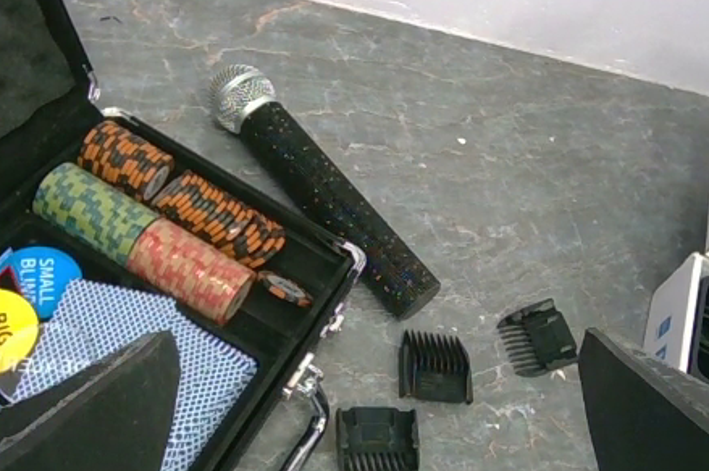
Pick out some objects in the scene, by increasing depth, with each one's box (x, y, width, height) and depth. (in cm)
1. poker chip stack: [32, 163, 222, 161]; 41.3 cm
2. poker chip stack: [78, 121, 95, 82]; 44.1 cm
3. poker chip stack: [152, 173, 132, 96]; 44.4 cm
4. black clipper guard comb: [399, 331, 73, 72]; 46.5 cm
5. black clipper guard comb: [497, 298, 80, 79]; 50.7 cm
6. black microphone: [210, 65, 231, 254]; 50.7 cm

